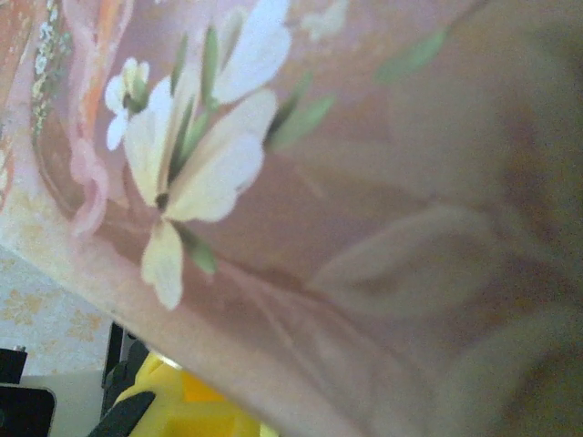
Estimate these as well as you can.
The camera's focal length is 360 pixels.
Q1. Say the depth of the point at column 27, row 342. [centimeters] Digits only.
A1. 53.9

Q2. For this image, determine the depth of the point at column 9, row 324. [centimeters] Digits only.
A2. 52.4

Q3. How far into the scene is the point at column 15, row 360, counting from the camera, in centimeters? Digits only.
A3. 13.8

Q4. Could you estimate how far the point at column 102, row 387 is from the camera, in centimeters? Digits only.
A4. 16.3

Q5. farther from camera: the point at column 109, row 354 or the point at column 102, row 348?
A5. point at column 102, row 348

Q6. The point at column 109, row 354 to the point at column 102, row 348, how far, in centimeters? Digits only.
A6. 52.6

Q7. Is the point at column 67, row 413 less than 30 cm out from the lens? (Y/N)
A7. Y

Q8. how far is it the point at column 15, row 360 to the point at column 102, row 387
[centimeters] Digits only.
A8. 4.0

